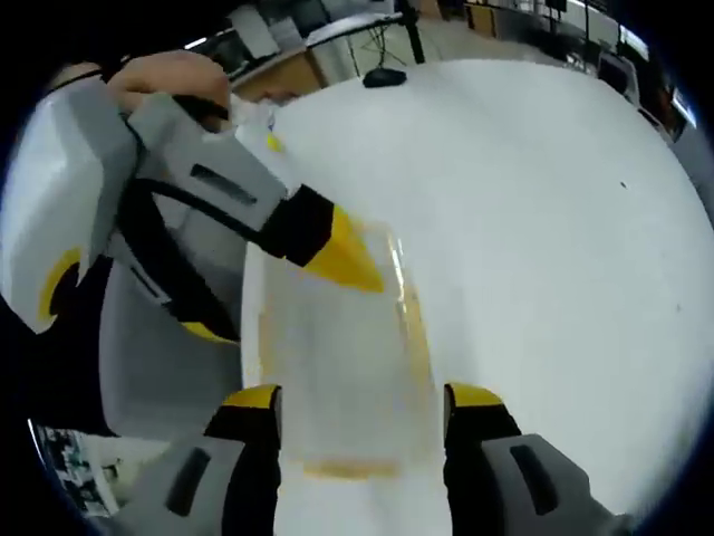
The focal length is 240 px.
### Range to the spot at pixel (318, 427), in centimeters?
Approximately 19.2 centimeters.

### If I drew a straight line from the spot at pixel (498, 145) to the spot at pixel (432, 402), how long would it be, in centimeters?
Approximately 32.4 centimeters.

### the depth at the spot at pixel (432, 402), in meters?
Approximately 0.175 meters.

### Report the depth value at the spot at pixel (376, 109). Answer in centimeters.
Approximately 35.0 centimeters.

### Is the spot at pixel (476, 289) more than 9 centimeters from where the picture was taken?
Yes.

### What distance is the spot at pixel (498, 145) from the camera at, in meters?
Approximately 0.250 meters.

